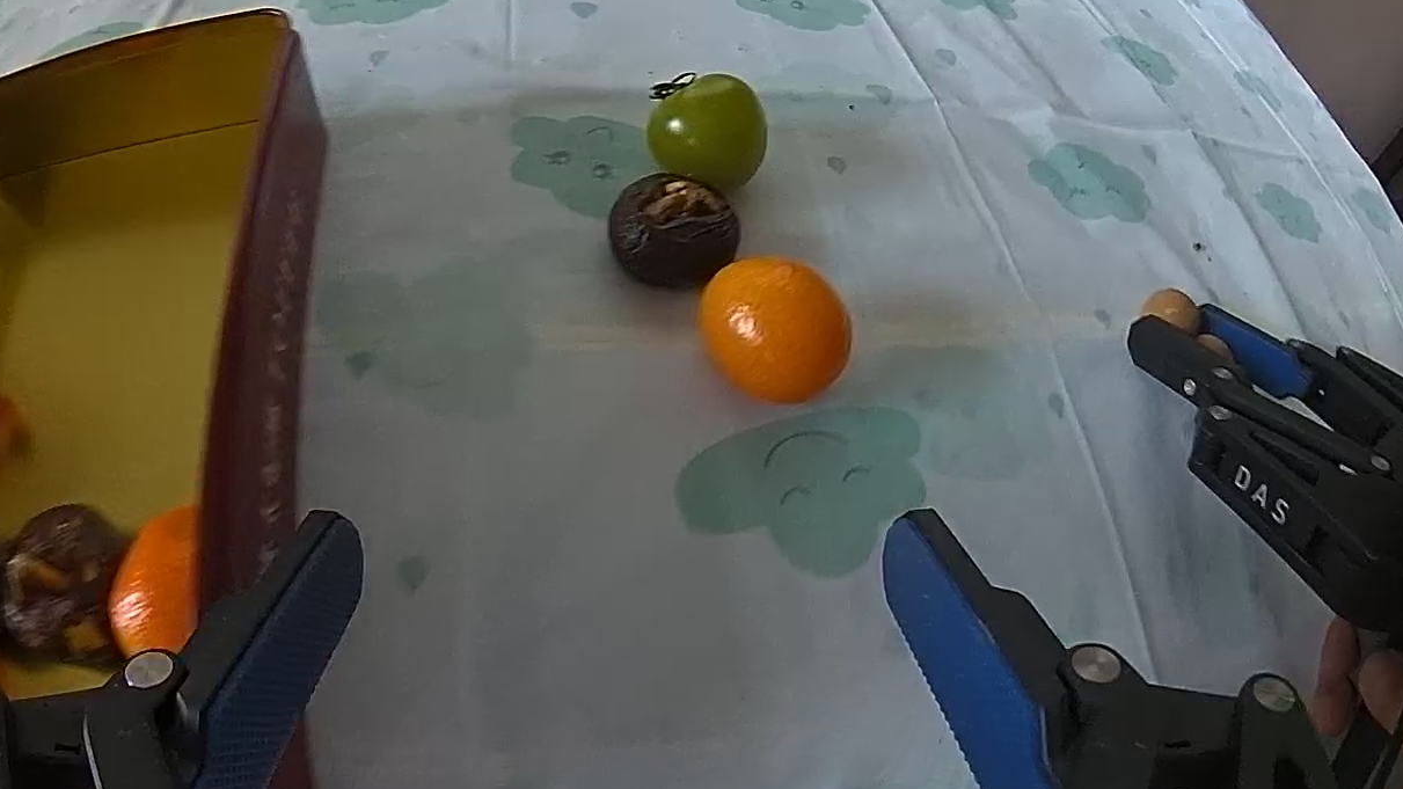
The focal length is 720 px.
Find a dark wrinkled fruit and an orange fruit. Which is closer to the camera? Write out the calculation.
Dark wrinkled fruit: pixel (672, 227), depth ≈ 18.8 cm
Orange fruit: pixel (775, 326), depth ≈ 16.3 cm
Compare the depths: 16.3 < 18.8
Closer: orange fruit
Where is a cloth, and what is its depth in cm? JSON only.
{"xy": [633, 750], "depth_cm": 13.4}
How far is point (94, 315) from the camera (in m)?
0.178
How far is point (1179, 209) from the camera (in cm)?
24.7
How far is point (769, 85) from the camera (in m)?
0.254
